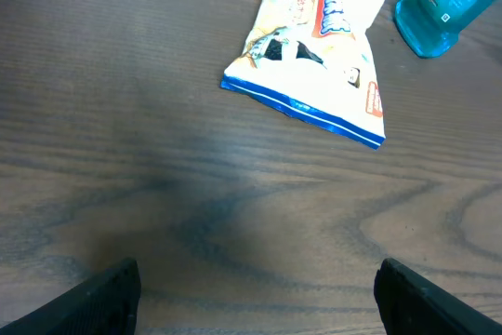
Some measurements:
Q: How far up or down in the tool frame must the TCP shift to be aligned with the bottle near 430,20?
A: Up by 73 millimetres
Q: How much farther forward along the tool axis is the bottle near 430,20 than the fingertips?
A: About 268 millimetres
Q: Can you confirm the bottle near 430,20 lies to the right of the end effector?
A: Yes
